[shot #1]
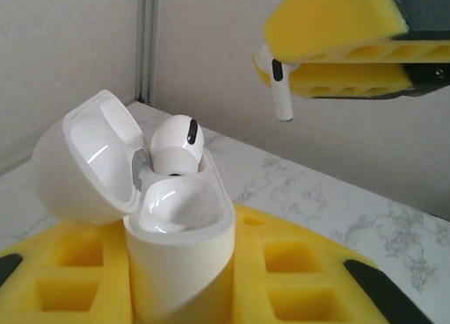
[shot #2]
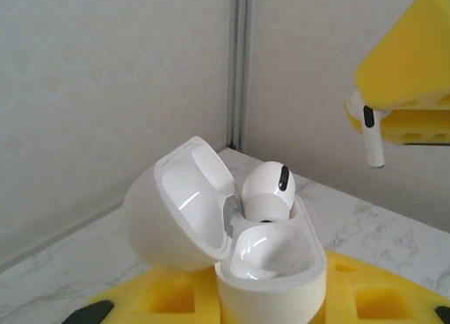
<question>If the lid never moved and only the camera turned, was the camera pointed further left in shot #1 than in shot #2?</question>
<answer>no</answer>
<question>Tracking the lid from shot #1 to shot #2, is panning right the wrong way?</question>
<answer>no</answer>
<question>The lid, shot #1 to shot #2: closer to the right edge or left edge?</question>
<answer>right edge</answer>
